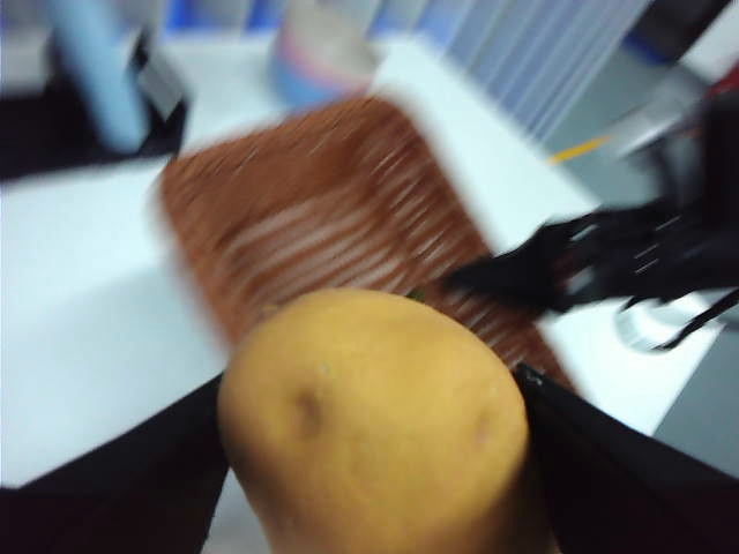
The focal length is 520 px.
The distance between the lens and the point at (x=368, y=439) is 8.8 cm.
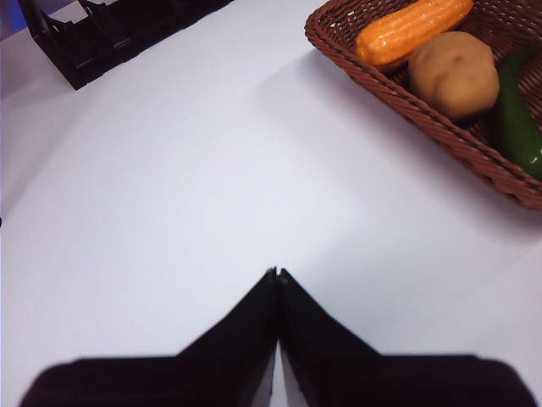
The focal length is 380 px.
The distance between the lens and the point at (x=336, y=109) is 40.0 cm.
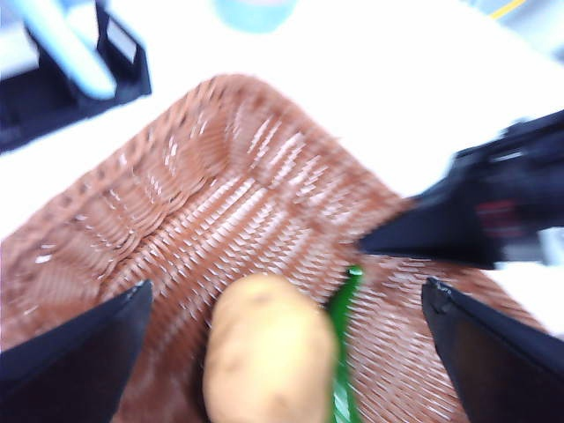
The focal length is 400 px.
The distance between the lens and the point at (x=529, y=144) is 22.1 cm.
